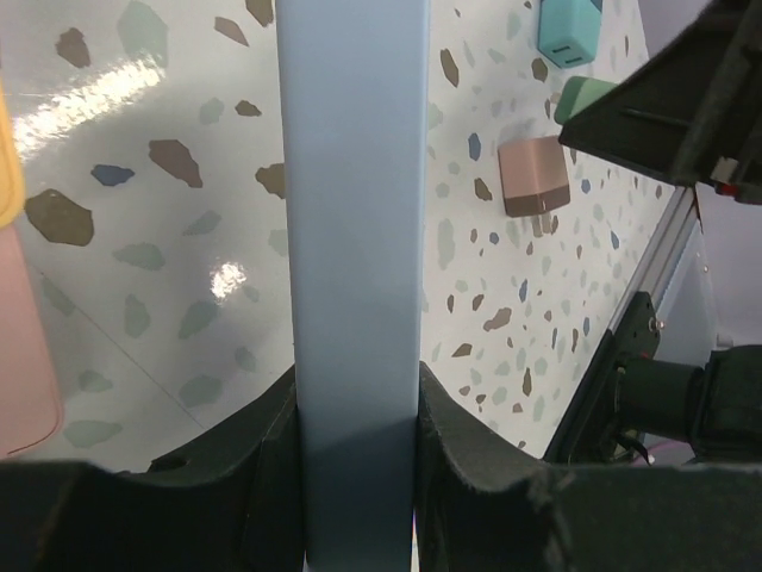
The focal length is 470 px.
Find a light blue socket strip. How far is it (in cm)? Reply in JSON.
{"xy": [353, 56], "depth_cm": 7.8}
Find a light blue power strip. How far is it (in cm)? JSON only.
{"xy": [569, 23], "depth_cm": 29.7}
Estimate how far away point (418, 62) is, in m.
0.08
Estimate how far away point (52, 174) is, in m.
0.14
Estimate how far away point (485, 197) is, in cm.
28.3
